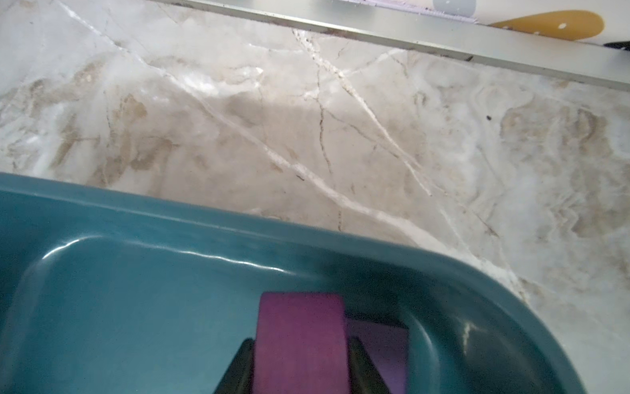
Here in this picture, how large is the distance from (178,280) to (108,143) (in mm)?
91

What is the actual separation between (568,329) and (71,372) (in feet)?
0.82

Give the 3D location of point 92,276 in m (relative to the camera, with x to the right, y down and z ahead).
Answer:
(-0.120, 0.040, 0.138)

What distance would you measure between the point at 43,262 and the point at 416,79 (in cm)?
22.9

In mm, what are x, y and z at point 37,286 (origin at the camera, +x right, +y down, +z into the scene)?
(-149, 45, 136)

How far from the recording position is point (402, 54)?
166mm

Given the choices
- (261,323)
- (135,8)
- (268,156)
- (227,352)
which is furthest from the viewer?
(135,8)

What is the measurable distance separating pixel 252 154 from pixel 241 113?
0.083 ft

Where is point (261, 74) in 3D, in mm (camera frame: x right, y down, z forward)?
(-33, -70, 164)

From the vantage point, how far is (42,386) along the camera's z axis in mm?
129

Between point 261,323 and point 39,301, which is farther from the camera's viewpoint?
point 39,301

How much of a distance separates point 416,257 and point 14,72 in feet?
0.86

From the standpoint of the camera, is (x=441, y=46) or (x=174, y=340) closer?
(x=174, y=340)

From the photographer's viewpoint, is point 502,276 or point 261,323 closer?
point 261,323

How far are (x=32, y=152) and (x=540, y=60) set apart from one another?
32.3 cm

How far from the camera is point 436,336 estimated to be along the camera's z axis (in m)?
0.13

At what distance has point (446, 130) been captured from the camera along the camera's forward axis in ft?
0.51

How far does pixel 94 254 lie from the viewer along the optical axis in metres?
0.14

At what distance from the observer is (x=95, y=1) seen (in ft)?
0.58

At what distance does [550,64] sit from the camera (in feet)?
0.59

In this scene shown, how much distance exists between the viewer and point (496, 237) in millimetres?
145

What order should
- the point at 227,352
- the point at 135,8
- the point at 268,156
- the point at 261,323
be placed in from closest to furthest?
1. the point at 261,323
2. the point at 227,352
3. the point at 268,156
4. the point at 135,8

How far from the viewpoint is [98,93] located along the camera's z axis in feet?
0.54
